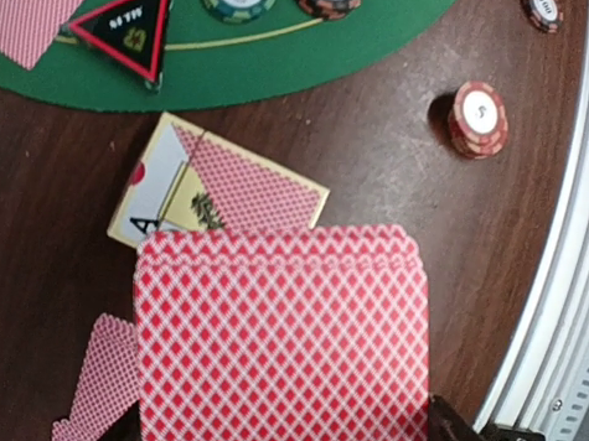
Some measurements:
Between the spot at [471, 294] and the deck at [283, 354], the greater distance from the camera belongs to the spot at [471, 294].
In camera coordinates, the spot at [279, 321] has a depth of 0.081m.
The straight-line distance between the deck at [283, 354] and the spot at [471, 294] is 0.206m.
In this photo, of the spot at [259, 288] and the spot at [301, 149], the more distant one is the spot at [301, 149].
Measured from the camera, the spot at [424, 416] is 0.084m away.
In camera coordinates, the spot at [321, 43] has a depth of 0.221m.
